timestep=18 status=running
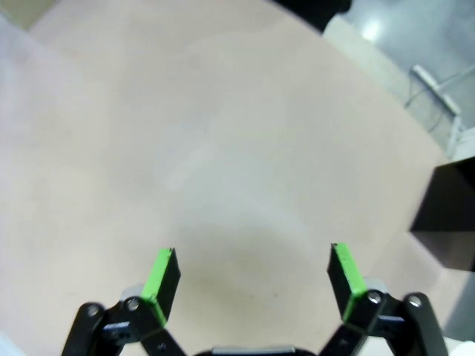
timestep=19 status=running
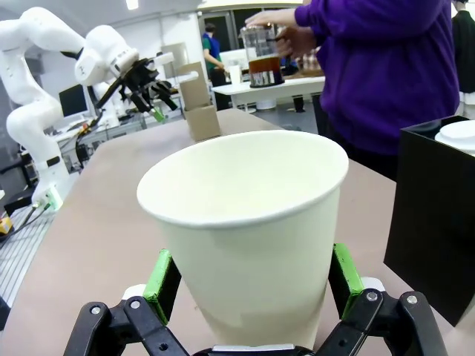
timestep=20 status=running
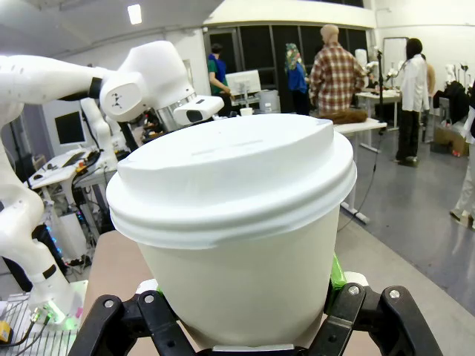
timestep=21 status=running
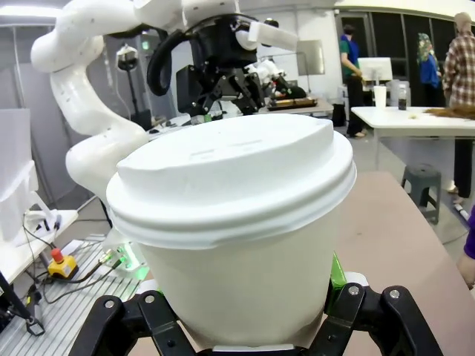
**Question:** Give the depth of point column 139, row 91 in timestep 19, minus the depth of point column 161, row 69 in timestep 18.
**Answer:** 13.9 inches

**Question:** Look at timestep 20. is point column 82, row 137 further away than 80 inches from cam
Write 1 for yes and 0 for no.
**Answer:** 1

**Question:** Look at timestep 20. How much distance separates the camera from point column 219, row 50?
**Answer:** approximately 159.6 inches

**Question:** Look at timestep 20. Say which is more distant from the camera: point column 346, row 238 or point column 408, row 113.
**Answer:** point column 408, row 113

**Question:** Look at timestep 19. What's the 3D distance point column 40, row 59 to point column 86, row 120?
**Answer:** approximately 170.7 inches

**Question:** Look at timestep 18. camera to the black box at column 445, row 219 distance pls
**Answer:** approximately 10.2 inches

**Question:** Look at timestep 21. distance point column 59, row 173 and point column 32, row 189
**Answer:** approximately 113.8 inches

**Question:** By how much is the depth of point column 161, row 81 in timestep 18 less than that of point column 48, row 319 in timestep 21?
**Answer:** 10.4 inches

